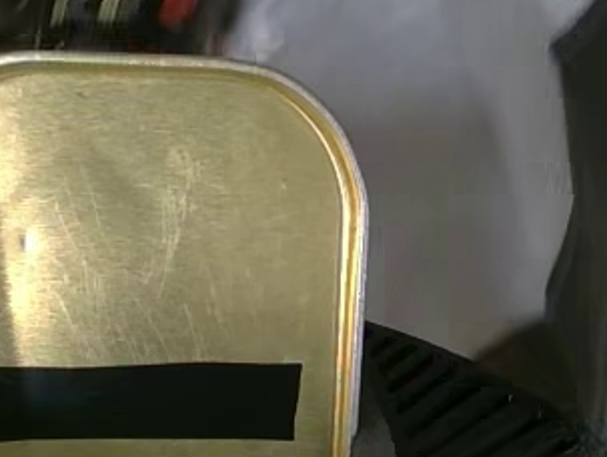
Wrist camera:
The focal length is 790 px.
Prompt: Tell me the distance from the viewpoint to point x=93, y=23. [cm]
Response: 26.6 cm.

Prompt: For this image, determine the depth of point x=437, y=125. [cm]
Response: 30.7 cm.

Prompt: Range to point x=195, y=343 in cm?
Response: 9.1 cm.

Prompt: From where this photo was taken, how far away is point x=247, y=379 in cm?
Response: 9.2 cm.

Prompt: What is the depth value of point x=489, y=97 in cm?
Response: 31.0 cm.

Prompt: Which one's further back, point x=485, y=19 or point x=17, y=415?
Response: Point x=485, y=19.

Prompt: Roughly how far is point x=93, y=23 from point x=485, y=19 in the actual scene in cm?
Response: 15.4 cm.

